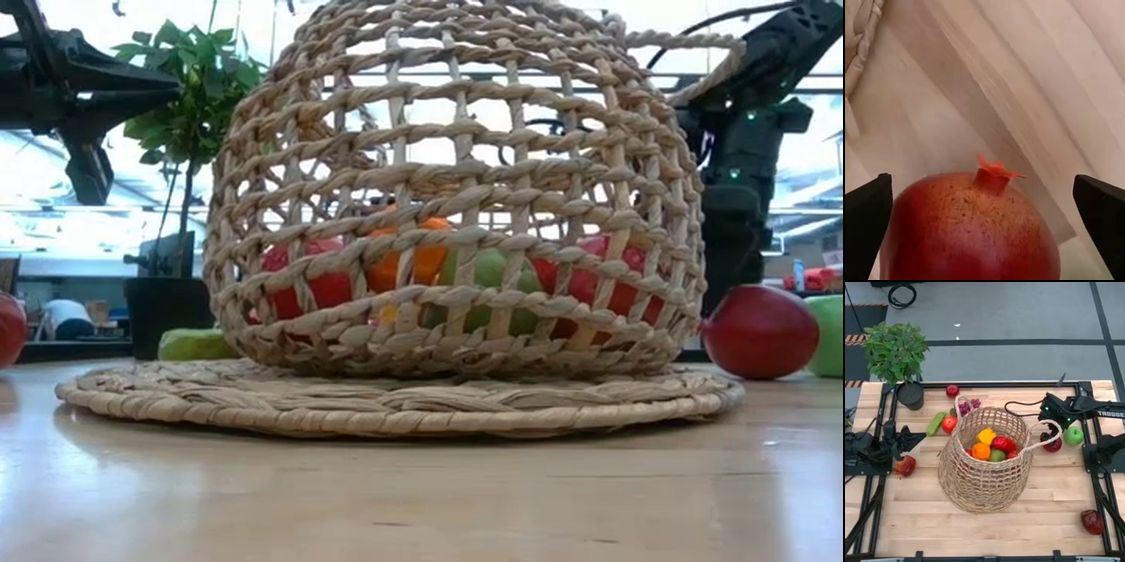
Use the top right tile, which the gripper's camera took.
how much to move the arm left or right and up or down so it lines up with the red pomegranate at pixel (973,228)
7 mm left, then 4 mm down

